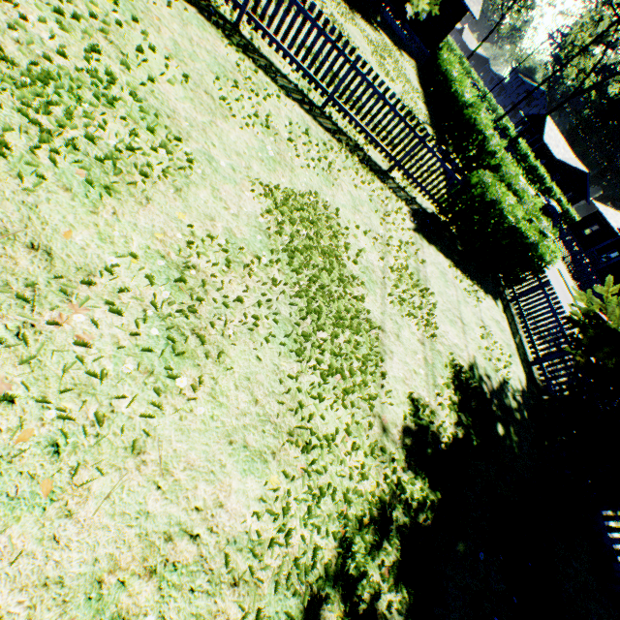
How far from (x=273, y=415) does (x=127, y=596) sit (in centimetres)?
165

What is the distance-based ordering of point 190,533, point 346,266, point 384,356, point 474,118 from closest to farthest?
point 190,533 < point 384,356 < point 346,266 < point 474,118

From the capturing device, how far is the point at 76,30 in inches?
154

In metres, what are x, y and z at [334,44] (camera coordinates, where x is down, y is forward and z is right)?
(-6.00, 6.99, 0.56)

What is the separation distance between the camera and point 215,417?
9.35 ft

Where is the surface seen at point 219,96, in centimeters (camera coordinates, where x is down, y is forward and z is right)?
(-364, 528, -154)

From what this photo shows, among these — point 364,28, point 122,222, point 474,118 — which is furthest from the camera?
point 364,28

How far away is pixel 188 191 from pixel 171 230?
0.72 meters

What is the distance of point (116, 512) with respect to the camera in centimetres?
214

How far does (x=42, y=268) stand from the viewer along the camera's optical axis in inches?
99.3

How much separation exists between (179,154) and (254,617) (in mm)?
4881

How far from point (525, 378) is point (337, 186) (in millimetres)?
7138

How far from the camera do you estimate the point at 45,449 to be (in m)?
2.06

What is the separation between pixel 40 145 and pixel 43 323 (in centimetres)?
179

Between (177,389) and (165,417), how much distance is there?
247 millimetres

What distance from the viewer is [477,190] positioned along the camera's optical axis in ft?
27.6

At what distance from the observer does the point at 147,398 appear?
2.57m

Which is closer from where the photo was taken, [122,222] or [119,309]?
[119,309]

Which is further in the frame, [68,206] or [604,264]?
[604,264]

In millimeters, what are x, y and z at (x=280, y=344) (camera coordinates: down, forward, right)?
(409, 3686, -351)

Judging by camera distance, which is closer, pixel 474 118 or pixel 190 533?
pixel 190 533

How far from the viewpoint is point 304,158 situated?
6.19m

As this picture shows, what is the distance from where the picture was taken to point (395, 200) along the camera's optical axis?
8328mm
